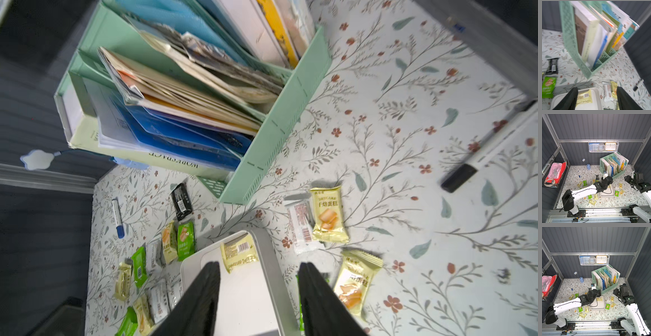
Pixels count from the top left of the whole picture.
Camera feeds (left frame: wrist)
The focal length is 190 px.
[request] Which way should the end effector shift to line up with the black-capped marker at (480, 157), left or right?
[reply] Right.
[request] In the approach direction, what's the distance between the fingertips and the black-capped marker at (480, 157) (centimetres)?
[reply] 15.3 cm.
